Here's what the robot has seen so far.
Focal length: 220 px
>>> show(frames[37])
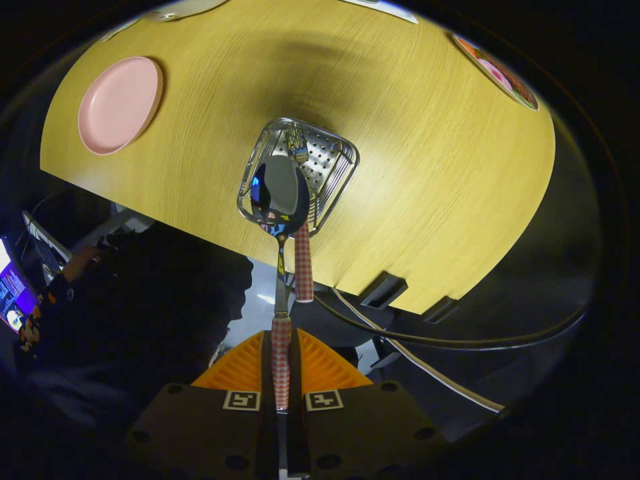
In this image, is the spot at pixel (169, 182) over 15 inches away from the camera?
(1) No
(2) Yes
(1) No
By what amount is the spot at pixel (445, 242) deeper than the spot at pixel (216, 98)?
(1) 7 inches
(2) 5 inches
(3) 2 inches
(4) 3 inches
(2) 5 inches
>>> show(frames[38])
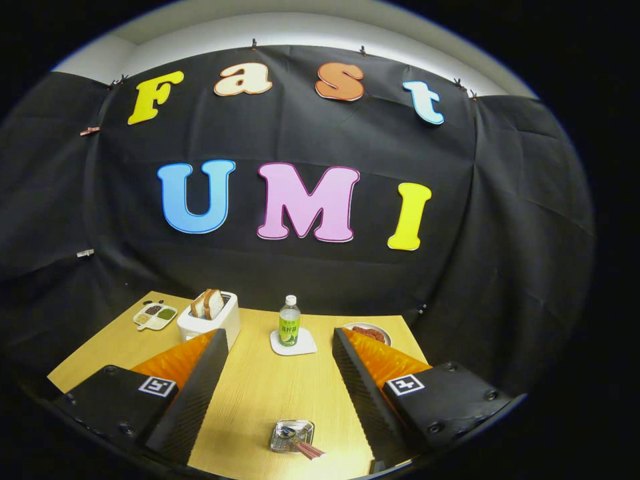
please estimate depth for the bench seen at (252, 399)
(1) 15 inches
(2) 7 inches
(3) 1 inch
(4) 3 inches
(1) 15 inches
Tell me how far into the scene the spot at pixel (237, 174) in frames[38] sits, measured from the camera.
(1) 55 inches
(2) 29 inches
(2) 29 inches
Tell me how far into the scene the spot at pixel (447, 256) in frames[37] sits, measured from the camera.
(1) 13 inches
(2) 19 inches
(1) 13 inches
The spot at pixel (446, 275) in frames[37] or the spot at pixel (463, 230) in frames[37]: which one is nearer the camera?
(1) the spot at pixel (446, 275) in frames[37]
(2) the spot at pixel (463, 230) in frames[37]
(2) the spot at pixel (463, 230) in frames[37]
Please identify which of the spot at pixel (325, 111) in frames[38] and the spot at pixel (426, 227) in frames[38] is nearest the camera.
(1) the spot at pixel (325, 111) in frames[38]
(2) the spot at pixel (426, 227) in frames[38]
(1) the spot at pixel (325, 111) in frames[38]
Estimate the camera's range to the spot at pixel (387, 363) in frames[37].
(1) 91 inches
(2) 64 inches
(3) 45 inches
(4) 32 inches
(4) 32 inches
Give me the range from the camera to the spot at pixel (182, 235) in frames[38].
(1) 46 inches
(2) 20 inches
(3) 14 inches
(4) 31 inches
(4) 31 inches
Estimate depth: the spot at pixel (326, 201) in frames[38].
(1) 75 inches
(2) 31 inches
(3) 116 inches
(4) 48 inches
(2) 31 inches
